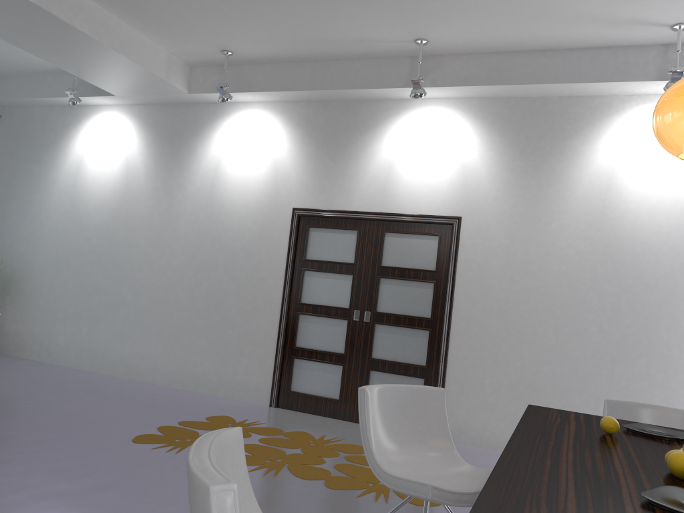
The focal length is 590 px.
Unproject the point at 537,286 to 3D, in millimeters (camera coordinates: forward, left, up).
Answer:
(5225, -1723, -262)

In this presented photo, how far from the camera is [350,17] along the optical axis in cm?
490

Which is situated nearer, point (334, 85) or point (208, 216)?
point (334, 85)

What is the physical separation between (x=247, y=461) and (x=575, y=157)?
372cm

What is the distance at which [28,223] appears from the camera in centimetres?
754

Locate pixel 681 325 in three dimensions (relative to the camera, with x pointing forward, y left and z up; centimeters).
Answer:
(479, -275, -56)

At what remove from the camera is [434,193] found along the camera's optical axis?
18.5ft

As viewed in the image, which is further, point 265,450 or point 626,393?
point 626,393

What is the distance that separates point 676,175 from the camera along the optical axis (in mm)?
4919

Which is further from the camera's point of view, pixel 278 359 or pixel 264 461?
pixel 278 359

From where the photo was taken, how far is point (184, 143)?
6.78 meters

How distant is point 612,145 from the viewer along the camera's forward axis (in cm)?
512

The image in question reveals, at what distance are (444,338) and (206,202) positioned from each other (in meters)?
3.01

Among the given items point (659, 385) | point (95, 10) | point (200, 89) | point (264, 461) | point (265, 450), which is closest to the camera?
point (264, 461)

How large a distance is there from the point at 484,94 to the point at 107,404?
14.6ft

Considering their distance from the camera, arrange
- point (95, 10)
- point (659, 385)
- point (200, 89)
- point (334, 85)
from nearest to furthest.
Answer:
1. point (659, 385)
2. point (95, 10)
3. point (334, 85)
4. point (200, 89)

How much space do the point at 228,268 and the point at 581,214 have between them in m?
3.56

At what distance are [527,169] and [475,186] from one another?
482mm

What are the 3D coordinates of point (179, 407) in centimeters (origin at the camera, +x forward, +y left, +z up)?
(556, 153, -141)

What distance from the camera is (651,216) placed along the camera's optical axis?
495 cm

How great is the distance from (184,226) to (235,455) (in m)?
5.32

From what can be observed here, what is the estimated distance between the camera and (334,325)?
19.4 feet

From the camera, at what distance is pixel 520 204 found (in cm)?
535
